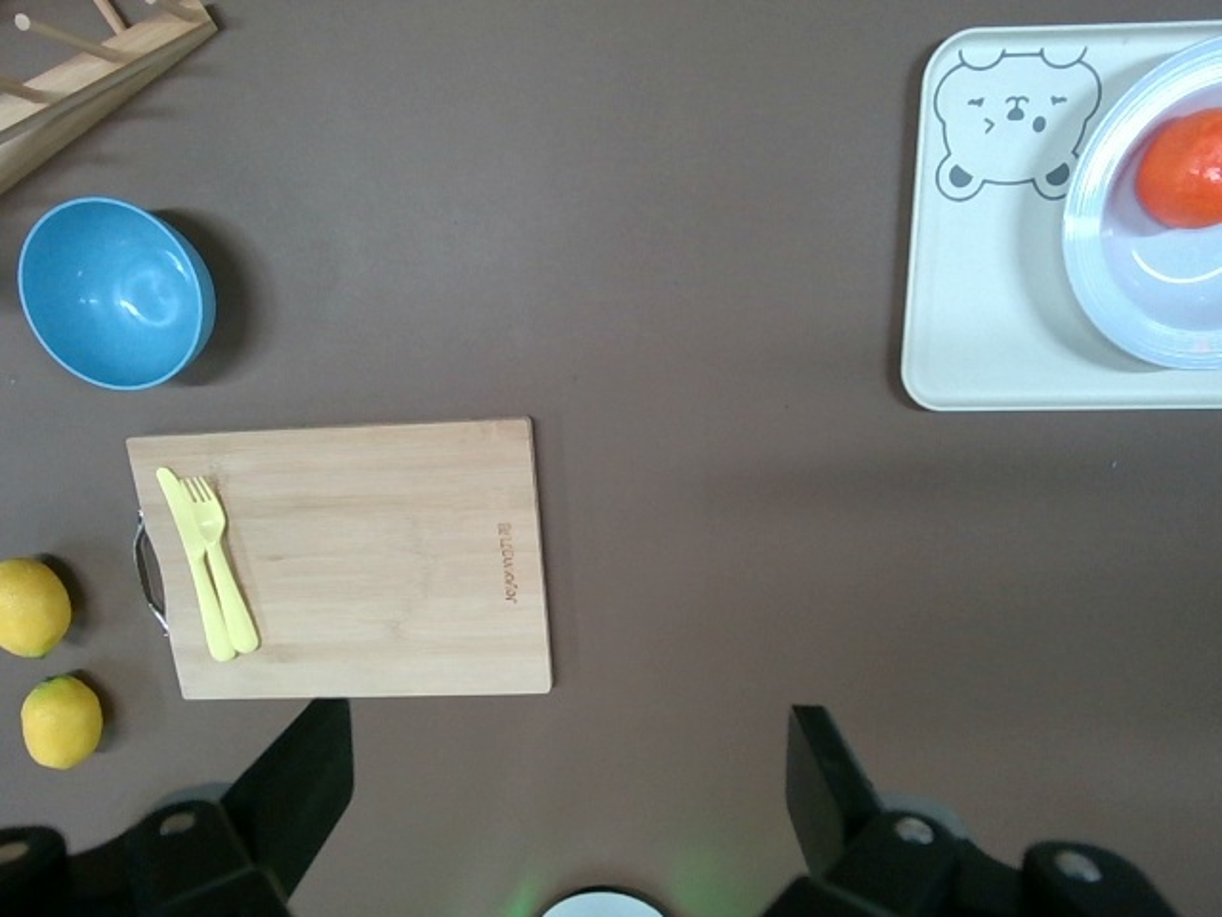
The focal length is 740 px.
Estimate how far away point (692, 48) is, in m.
0.52
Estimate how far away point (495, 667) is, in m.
0.63
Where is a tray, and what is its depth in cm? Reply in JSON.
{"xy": [999, 335], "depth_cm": 56.0}
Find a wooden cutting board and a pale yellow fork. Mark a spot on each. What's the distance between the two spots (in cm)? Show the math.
Wooden cutting board: at (384, 543), depth ~ 60.9 cm
Pale yellow fork: at (210, 514), depth ~ 60.2 cm
Difference across the image ~ 14.3 cm
Depth difference = 60.9 - 60.2 = 0.7 cm
Total distance = sqrt(difference across the image**2 + depth difference**2) = sqrt(14.3**2 + 0.7**2) = 14.3 cm
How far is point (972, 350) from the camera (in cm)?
56.3
